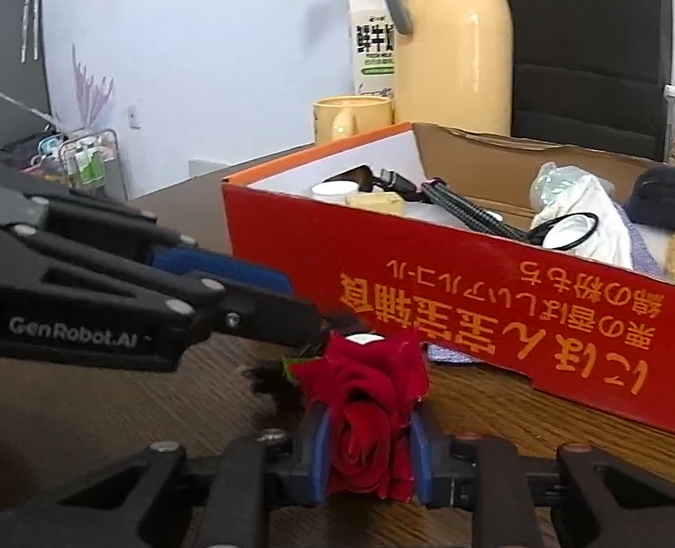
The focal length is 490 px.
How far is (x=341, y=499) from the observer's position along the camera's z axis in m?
0.166

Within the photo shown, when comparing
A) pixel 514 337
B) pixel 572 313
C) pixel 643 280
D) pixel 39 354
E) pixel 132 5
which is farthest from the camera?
pixel 132 5

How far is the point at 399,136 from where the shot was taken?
421 millimetres

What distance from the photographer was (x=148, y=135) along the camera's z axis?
61.82 inches

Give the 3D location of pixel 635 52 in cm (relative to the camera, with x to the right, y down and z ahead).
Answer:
(33.1, -25.7, 44.6)

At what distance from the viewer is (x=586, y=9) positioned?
472 millimetres

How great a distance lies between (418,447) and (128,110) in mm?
1815

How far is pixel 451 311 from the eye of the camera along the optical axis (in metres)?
0.217

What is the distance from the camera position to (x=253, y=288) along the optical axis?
0.164m

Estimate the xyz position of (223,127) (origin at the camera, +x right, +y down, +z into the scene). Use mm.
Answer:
(-304, -388, 1246)

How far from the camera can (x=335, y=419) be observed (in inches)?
5.29

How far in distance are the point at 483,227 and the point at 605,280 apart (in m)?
0.116

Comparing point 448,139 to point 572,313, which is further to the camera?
point 448,139

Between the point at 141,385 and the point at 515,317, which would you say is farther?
the point at 141,385

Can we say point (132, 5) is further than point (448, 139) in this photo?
Yes

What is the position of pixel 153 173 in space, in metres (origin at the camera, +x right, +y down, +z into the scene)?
(-0.639, -0.351, 1.619)

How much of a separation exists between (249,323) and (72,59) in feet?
7.756

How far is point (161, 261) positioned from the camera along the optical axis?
0.186 m

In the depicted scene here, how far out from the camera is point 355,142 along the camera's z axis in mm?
376

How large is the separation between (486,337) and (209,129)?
1232 millimetres

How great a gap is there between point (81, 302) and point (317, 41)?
37.39 inches

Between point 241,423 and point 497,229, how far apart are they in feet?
0.570

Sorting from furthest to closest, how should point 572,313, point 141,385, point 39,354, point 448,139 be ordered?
point 448,139, point 141,385, point 572,313, point 39,354
